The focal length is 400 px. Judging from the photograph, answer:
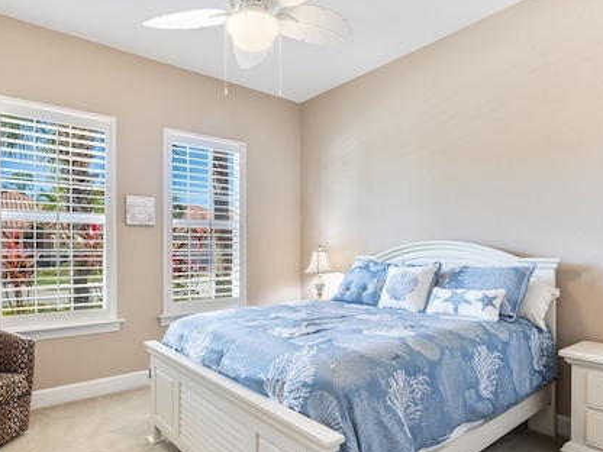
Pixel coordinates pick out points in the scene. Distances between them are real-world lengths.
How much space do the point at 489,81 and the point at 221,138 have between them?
95.2 inches

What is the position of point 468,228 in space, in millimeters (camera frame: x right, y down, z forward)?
(1331, 29, 3341)

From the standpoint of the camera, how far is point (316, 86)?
4.42 meters

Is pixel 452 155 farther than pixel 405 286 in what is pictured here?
Yes

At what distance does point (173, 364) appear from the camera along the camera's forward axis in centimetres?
218

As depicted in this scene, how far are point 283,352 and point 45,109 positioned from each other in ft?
8.99

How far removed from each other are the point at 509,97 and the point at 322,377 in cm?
269

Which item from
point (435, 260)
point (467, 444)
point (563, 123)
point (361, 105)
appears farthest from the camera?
point (361, 105)

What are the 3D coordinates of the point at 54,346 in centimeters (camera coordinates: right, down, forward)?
(-195, 96, 297)

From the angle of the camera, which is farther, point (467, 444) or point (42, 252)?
point (42, 252)

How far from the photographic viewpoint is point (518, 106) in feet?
10.2

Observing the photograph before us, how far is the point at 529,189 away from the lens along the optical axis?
9.93 ft

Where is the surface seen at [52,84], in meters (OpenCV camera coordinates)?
(-1.98, -1.11, 3.09)

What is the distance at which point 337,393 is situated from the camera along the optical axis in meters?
1.41

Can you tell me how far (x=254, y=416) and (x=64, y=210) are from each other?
245 centimetres

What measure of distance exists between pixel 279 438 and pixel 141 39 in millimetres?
3224

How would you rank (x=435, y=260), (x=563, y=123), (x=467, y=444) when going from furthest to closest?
(x=435, y=260)
(x=563, y=123)
(x=467, y=444)

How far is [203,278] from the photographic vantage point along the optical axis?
3.89 metres

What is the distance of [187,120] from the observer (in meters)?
3.85

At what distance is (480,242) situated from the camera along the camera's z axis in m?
3.26

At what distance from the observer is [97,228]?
10.7 feet

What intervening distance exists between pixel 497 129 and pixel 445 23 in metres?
0.93
